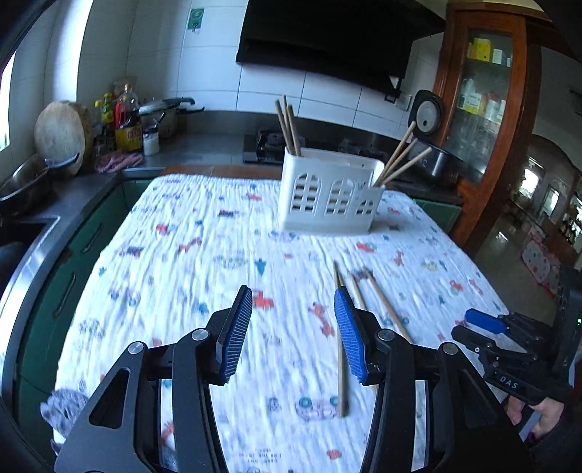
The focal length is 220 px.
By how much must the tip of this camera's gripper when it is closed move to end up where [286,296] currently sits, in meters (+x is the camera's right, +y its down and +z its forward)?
(-0.009, 0.047, 0.163)

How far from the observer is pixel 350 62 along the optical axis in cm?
87.0

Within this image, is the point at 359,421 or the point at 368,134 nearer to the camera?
the point at 359,421

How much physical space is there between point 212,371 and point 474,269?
58.5cm

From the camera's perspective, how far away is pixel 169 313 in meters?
0.234

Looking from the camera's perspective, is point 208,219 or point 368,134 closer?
point 208,219

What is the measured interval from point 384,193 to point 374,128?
76.2 centimetres

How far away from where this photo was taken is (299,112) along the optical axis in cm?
107.4

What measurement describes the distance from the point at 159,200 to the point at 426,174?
115.5 centimetres

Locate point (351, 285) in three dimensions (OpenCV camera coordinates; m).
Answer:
(0.088, 0.076, 0.324)

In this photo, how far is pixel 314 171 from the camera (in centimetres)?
34.6

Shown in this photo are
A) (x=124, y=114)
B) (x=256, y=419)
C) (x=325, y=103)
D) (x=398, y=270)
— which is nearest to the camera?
(x=256, y=419)

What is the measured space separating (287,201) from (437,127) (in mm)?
1289

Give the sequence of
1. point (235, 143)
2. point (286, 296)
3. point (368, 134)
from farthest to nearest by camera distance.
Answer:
point (368, 134)
point (235, 143)
point (286, 296)

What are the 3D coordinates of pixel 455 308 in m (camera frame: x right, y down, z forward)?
(0.287, 0.131, 0.306)

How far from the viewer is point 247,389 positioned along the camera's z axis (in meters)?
0.184

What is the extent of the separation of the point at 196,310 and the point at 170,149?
0.771 meters

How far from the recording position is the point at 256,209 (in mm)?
460

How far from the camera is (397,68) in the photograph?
87.9 cm

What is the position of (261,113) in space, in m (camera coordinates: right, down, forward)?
(-0.165, -0.623, 1.021)

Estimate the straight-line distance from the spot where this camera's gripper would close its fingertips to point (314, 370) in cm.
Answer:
14.2

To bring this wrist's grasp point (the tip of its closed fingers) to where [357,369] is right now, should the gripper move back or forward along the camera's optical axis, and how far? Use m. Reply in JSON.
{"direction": "back", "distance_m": 0.062}

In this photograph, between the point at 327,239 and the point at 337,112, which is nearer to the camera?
the point at 327,239

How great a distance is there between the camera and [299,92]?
100.1 cm

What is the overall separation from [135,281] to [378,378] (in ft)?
1.047

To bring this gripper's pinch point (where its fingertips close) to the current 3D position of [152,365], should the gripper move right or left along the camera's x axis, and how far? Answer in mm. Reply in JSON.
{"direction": "left", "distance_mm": 53}

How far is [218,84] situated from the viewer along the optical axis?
89.6cm
